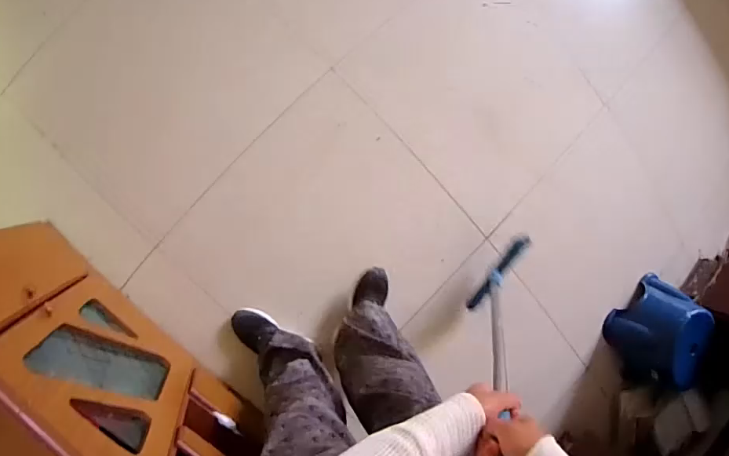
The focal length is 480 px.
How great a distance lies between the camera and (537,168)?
1298mm

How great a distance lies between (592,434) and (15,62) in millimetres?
2049

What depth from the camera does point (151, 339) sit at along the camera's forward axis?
3.069 feet

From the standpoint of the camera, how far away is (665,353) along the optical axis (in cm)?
123.0

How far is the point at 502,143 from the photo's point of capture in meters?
1.27

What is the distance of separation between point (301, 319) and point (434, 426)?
807 mm

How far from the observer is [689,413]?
127.2cm

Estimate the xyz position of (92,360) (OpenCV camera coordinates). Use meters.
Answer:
(-0.462, 0.211, 0.702)

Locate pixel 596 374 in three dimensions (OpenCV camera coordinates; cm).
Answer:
(80.4, 48.0, 146.6)

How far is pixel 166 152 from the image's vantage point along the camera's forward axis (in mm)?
1024

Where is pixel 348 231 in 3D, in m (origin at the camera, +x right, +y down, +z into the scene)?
(-0.040, 0.007, 1.178)

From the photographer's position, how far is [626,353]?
134.3cm

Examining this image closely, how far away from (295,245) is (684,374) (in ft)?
4.11

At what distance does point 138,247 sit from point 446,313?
2.594 feet

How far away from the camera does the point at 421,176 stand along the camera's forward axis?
3.959 feet

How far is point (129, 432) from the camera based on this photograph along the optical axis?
60.0cm
